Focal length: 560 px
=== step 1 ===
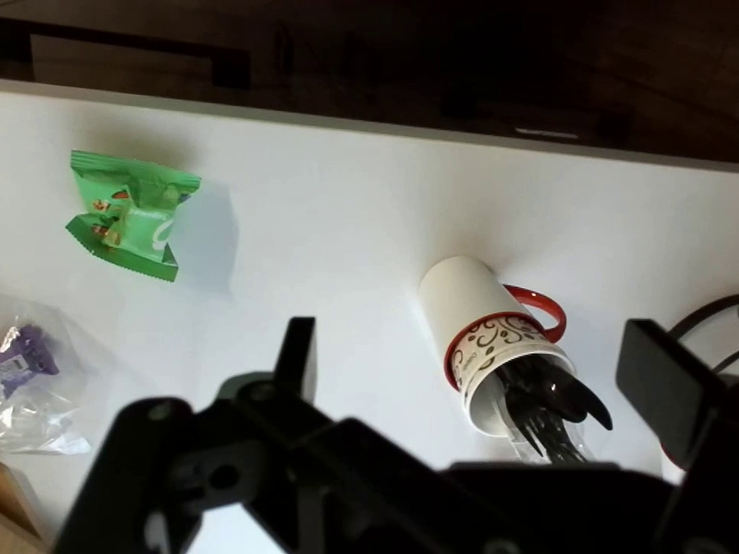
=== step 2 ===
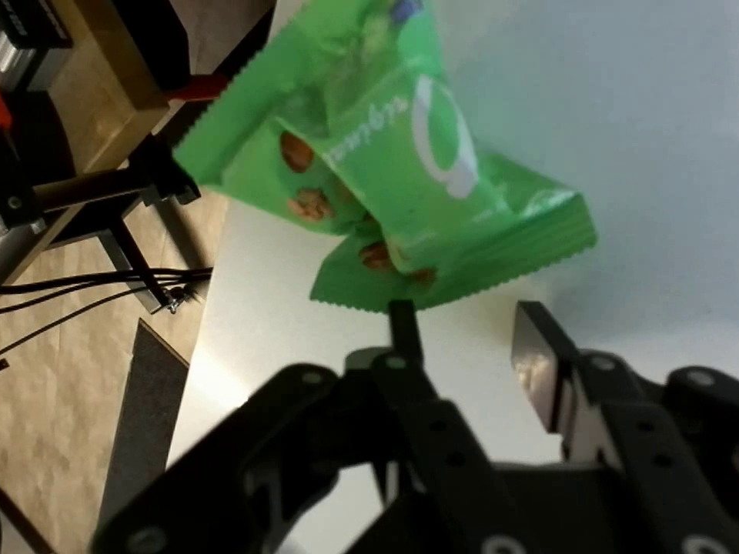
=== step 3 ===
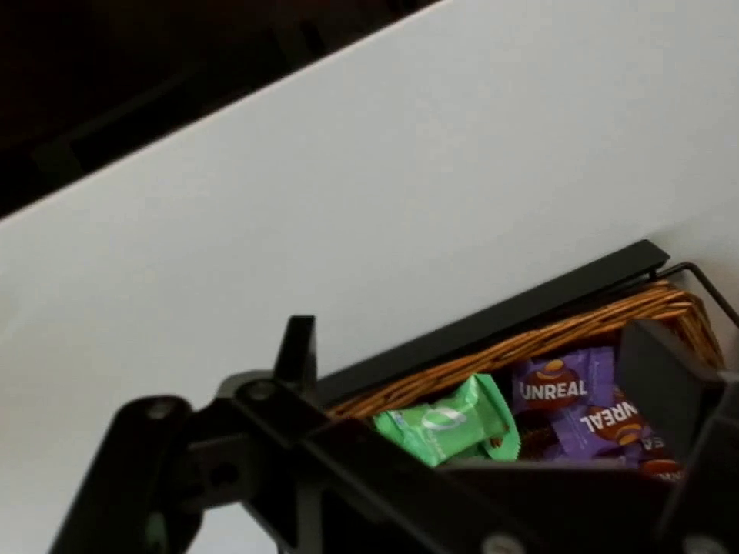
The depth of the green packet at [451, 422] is 372 millimetres.
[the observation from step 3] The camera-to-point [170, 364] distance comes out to 422 millimetres.
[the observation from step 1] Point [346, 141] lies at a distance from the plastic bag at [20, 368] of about 338 millimetres.
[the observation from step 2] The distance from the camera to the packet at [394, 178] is 142 millimetres.
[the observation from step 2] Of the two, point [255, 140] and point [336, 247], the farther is point [336, 247].
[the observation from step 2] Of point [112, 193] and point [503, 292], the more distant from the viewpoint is point [112, 193].
